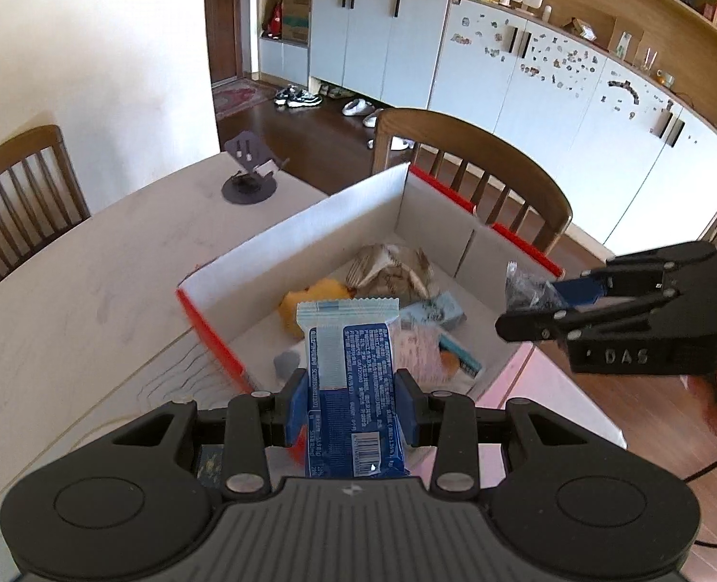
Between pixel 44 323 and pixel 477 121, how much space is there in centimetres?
199.9

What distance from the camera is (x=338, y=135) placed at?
211.8 cm

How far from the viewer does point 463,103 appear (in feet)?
5.626

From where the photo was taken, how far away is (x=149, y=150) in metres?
1.034

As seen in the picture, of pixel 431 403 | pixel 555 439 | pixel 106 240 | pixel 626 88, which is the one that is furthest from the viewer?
pixel 626 88

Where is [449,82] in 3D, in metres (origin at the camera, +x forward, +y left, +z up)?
(1.683, -0.505, 1.143)

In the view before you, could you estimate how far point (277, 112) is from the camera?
225.5 cm

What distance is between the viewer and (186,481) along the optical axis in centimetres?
5.5

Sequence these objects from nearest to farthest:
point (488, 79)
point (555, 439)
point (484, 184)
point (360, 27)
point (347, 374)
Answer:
1. point (555, 439)
2. point (347, 374)
3. point (484, 184)
4. point (488, 79)
5. point (360, 27)

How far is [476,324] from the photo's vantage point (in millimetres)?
395

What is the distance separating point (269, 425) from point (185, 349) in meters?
0.290

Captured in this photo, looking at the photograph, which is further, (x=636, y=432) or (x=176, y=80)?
(x=636, y=432)

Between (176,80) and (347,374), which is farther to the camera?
(176,80)

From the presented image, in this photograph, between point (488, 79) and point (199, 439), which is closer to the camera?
point (199, 439)

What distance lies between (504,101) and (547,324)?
1.810 metres

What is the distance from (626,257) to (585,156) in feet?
5.496

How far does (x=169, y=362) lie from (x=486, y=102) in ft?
6.194

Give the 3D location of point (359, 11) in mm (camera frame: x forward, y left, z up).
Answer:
(1700, -19, 1700)

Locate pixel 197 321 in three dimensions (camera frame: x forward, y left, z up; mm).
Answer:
(253, 122, -23)

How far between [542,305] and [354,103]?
95.55 inches

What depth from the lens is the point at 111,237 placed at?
0.422m

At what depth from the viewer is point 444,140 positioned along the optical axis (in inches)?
27.07

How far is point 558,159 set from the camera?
1.540 meters
